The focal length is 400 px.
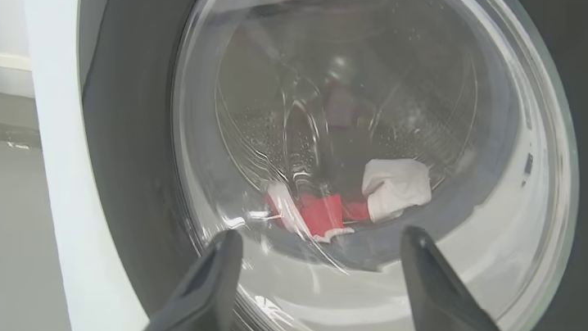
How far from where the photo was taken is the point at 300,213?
0.491 m

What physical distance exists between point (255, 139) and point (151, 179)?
0.129 meters

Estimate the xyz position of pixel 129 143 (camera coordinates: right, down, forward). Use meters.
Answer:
(-0.156, -0.019, 0.393)

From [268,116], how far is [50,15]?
224 millimetres

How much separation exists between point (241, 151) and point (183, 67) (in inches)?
4.70

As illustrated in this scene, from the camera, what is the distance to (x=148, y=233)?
0.420 meters

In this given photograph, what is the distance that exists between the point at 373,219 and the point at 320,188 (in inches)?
3.08

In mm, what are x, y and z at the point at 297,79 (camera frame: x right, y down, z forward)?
(5, -95, 456)

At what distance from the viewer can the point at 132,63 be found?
368mm

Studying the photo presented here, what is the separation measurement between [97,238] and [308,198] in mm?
249

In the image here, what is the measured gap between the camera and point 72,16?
1.202 feet

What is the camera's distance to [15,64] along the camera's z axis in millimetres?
1258

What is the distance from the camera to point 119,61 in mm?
362

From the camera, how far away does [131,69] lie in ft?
1.213

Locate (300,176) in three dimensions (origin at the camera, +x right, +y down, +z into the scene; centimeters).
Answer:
(1.0, 1.6, 50.4)

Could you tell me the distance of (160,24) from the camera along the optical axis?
362 millimetres

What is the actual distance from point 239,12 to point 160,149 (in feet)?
0.498

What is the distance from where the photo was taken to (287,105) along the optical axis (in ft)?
1.544
